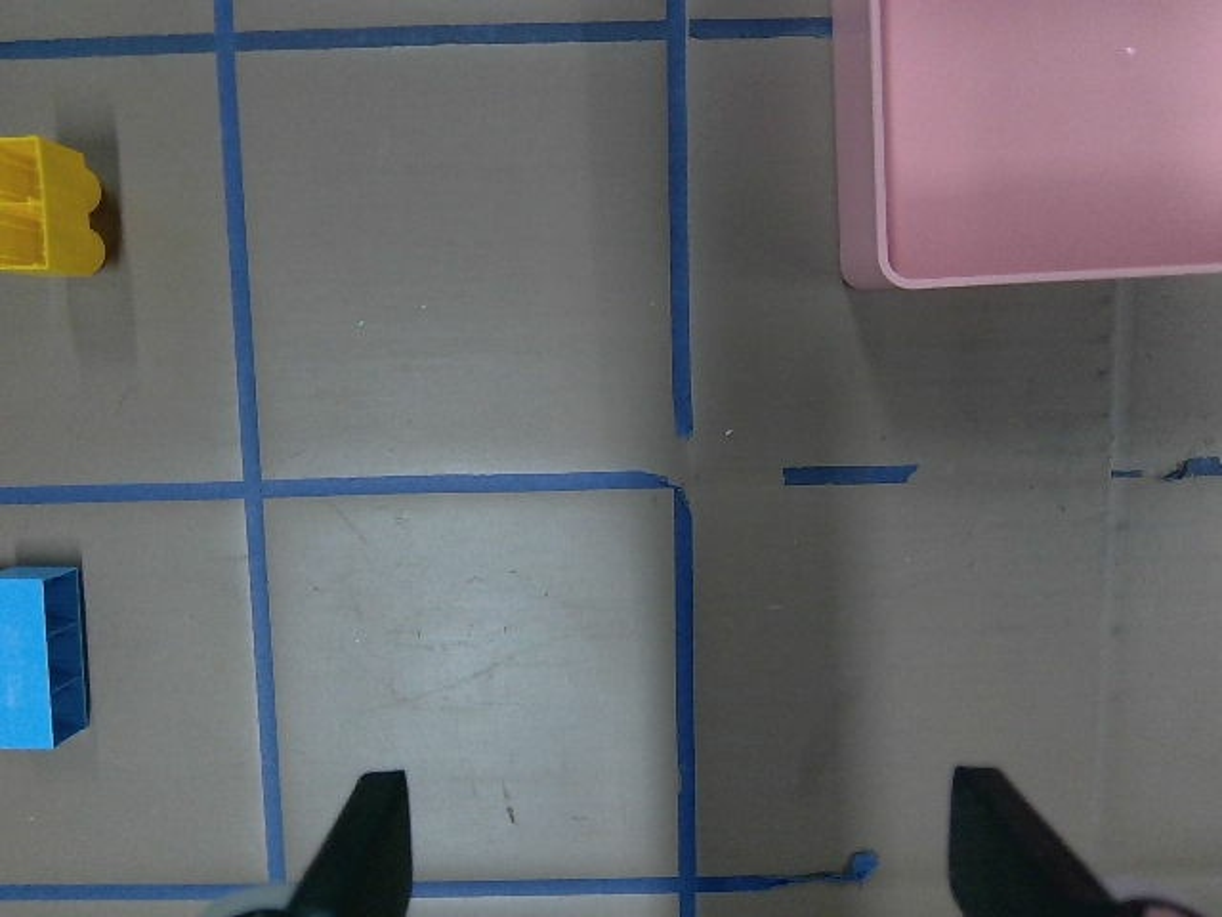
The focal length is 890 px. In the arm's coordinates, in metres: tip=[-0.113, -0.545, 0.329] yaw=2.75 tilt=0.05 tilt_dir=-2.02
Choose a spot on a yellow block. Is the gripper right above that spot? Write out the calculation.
Yellow block: at (48, 186)
Where the gripper would land: (641, 529)
Error right in the picture ≈ -0.286 m
Error up in the picture ≈ 0.182 m
Picture right, in the arm's axes = (cos(yaw), sin(yaw)) = (cos(2.75), sin(2.75)) = (-0.924, 0.382)
Picture up, in the arm's axes = (-sin(yaw), cos(yaw)) = (-0.382, -0.924)
Move = error right * picture right + error up * picture up = -0.286 * (-0.924, 0.382) + 0.182 * (-0.382, -0.924) = (0.195, -0.277) m
Goal = tip + move = (-0.113, -0.545) + (0.195, -0.277) = (0.082, -0.822) m
Distance to move = sqrt(0.195^2 + (-0.277)^2) = 0.339 m
Lined up (within 0.02 m)? 0.339 >= 0.02, so no
